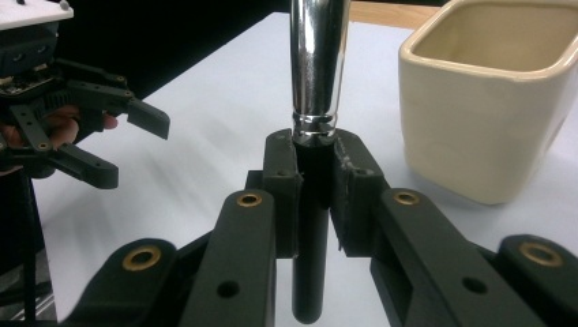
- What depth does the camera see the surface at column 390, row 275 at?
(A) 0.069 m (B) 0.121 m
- A
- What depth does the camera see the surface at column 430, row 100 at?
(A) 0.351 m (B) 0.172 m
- B
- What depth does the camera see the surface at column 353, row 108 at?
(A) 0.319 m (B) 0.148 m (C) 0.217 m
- A
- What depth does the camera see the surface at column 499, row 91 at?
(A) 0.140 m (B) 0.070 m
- A
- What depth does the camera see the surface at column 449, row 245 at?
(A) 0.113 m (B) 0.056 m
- B
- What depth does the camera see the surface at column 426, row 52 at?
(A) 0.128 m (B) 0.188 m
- B
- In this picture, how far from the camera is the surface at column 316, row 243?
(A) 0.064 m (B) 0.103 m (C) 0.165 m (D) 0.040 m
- B
